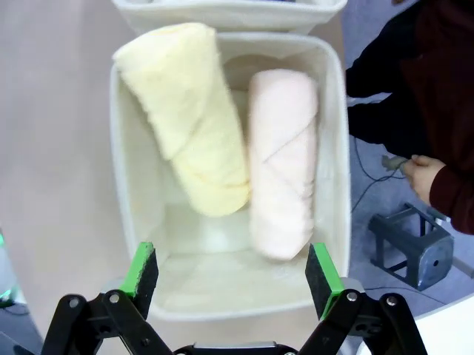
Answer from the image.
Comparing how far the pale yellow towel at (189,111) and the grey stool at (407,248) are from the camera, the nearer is the pale yellow towel.
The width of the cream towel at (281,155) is 7.3 cm.
